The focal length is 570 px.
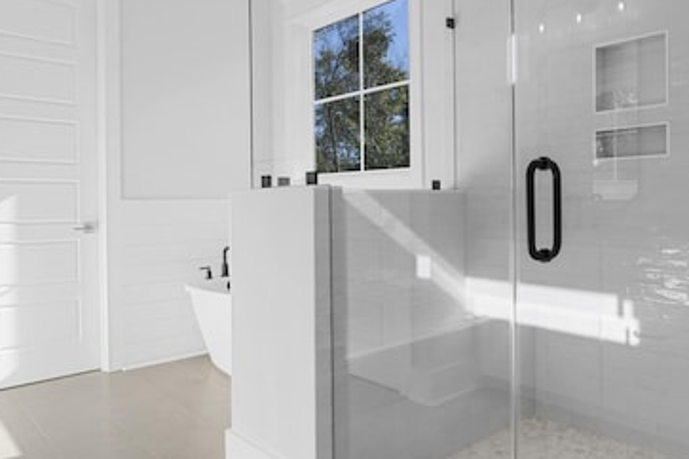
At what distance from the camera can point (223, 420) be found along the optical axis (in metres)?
2.91

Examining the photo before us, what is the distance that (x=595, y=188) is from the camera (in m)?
2.23

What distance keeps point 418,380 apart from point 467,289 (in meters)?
0.40

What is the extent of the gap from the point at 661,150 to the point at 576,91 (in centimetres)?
41

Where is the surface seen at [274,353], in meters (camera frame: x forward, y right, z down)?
(2.13, -0.25, 0.45)

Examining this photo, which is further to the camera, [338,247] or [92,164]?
[92,164]

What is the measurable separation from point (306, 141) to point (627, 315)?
149 cm

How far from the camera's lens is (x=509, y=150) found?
92.0 inches

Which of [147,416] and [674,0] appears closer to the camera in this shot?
[674,0]

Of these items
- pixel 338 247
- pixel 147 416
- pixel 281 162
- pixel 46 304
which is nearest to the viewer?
pixel 338 247

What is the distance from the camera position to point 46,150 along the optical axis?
3.50m

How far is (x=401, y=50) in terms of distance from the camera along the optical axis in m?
2.60

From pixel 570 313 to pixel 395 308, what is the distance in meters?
0.74

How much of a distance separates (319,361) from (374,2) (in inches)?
68.4

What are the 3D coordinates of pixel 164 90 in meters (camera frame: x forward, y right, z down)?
(3.87, -1.21, -0.94)

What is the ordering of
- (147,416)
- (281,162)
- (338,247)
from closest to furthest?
(338,247) < (281,162) < (147,416)

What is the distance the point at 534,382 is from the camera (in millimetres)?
2240

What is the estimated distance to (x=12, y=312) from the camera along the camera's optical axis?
3.42m

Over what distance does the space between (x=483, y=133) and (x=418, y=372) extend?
1.05 metres

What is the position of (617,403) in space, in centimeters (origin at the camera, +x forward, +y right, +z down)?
(220, 106, 67)

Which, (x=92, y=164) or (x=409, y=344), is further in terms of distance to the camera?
(x=92, y=164)

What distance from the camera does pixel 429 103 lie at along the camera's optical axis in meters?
2.62

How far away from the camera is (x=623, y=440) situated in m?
2.17
